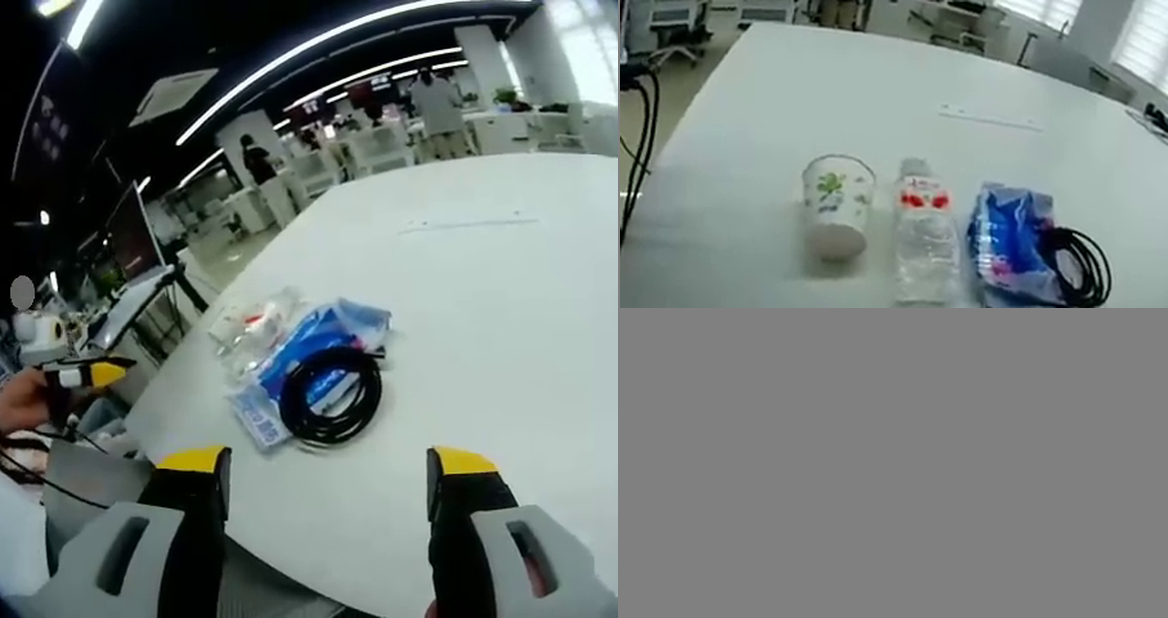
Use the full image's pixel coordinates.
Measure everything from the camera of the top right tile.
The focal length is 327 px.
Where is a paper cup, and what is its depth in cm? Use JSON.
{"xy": [839, 205], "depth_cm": 26.4}
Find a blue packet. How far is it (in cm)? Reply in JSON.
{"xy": [1014, 254], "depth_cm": 32.2}
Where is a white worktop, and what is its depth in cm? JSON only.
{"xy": [894, 85], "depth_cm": 67.4}
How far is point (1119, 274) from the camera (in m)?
0.392
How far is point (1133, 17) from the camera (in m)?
2.402
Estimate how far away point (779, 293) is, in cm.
24.1
